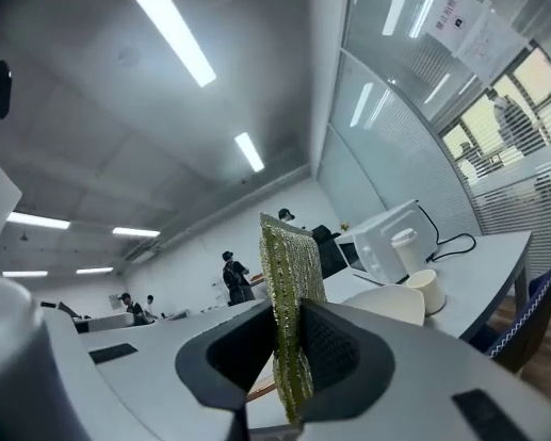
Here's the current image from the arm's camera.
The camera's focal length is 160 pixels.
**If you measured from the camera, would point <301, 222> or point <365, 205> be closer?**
Point <365, 205>.

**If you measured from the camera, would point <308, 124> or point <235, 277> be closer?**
Point <308, 124>.

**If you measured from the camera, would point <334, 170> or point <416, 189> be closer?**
Point <416, 189>.

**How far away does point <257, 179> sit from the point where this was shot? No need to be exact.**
4.0 metres.

